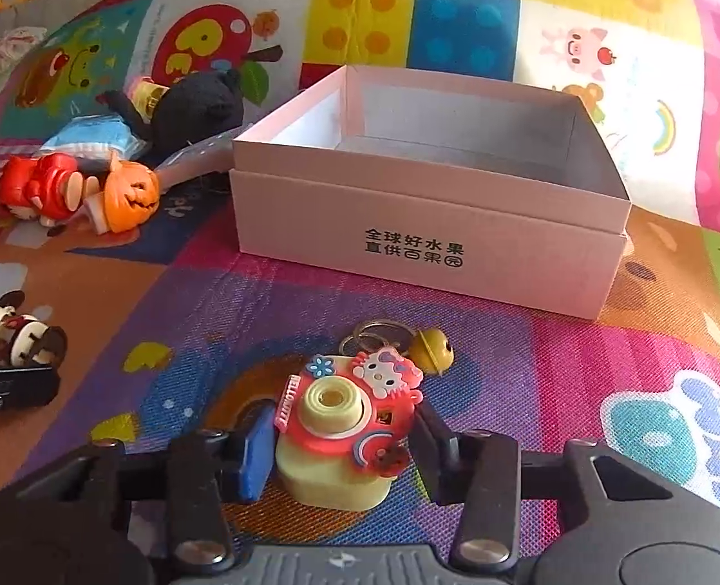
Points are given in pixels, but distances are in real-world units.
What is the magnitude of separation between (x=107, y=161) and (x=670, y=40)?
0.523 metres

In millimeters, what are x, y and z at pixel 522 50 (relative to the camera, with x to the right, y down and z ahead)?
(152, -223, 386)

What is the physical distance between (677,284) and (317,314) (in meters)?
0.236

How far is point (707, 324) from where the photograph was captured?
9.79 inches

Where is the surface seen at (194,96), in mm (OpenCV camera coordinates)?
(-128, -153, 338)

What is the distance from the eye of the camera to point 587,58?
37.5cm

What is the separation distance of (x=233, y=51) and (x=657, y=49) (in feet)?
1.387

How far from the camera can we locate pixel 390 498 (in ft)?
0.509

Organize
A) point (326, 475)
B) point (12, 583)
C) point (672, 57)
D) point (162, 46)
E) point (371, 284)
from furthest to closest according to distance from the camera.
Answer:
1. point (162, 46)
2. point (672, 57)
3. point (371, 284)
4. point (326, 475)
5. point (12, 583)

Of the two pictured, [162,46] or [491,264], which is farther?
[162,46]

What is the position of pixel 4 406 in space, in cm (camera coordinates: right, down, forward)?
(-13.6, 4.4, 14.4)

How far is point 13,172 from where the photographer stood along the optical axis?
277 mm

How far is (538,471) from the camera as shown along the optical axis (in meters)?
0.087

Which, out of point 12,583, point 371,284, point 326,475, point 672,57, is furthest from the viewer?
point 672,57

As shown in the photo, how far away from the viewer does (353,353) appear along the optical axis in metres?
0.210

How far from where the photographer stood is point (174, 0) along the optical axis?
43.4cm

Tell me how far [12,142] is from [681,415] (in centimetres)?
66.6

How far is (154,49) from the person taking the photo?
43.8 cm

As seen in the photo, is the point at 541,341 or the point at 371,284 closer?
the point at 541,341

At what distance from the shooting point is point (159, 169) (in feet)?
1.035

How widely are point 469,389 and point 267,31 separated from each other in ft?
1.302

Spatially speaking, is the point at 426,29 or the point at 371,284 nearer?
the point at 371,284

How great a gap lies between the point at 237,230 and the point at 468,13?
11.90 inches
